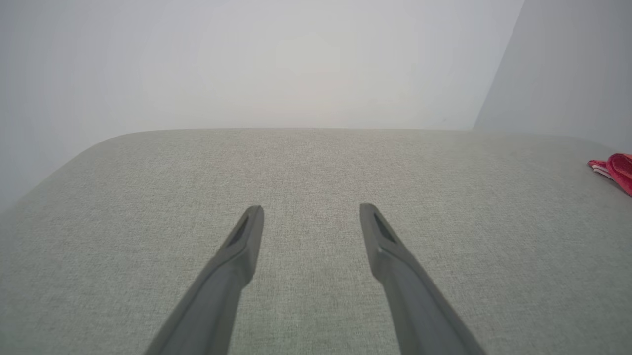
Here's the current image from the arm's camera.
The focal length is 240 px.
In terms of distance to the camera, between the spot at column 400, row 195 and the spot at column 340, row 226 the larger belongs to the spot at column 400, row 195.
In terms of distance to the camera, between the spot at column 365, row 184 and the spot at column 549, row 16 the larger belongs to the spot at column 549, row 16.
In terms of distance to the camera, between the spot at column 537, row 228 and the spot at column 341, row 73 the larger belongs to the spot at column 341, row 73.
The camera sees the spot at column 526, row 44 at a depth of 0.60 metres.
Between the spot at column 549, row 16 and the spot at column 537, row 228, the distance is 0.67 metres.
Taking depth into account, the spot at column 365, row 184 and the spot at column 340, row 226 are 0.08 metres apart.
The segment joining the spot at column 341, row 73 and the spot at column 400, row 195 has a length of 0.45 metres.
